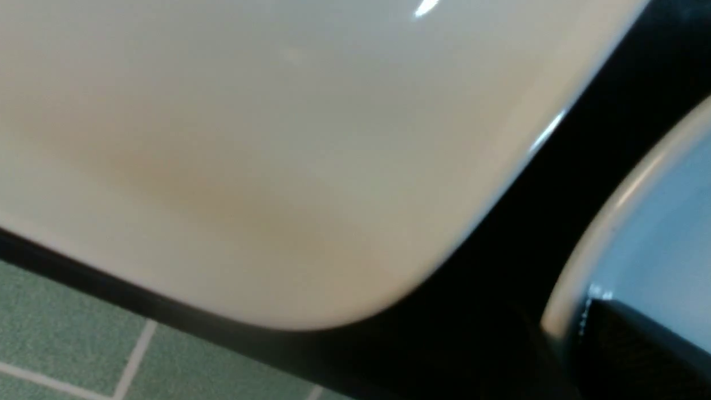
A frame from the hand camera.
Q1. How far off is the point at (285,227) from whoever took this picture, in inches?
A1. about 4.4 in

Q2. Which of the two, the point at (27,294) or the point at (11,43), is further from the camera?
A2. the point at (27,294)

Q3. Camera distance of the point at (597,19), in inches?
A3. about 4.1 in

Q4. For this image, is the point at (266,141) less than 3 in away from the camera?
A4. no

Q5. what is distance of the point at (287,207) to the camera
Measure in inches.
A5. about 4.4 in

Q6. Find the depth of the point at (12,151). Measure in inches.
A6. about 4.0 in

